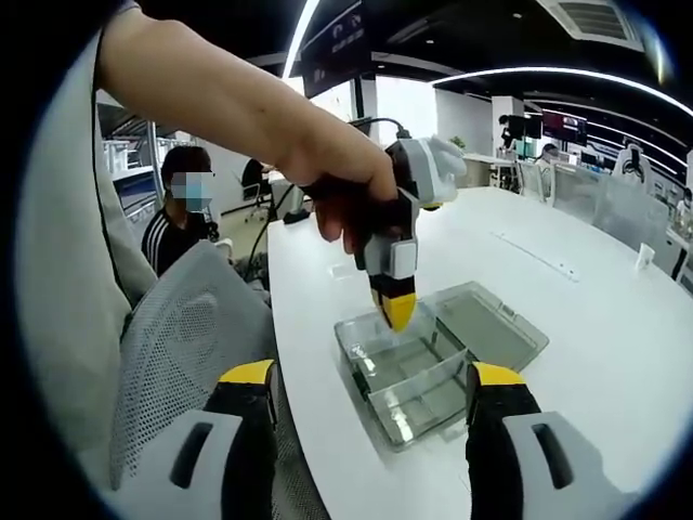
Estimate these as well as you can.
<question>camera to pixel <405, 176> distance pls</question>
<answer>Depth: 0.185m.</answer>
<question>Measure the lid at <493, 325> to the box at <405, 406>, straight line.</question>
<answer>Around 0.166m.</answer>
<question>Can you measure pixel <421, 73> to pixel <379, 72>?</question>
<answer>About 0.867m, straight-line.</answer>
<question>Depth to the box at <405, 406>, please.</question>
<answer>Maybe 0.208m.</answer>
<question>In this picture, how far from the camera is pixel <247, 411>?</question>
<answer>Approximately 0.065m.</answer>
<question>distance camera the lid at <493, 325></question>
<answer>Roughly 0.276m from the viewpoint.</answer>
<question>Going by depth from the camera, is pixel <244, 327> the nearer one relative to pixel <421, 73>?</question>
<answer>Yes</answer>
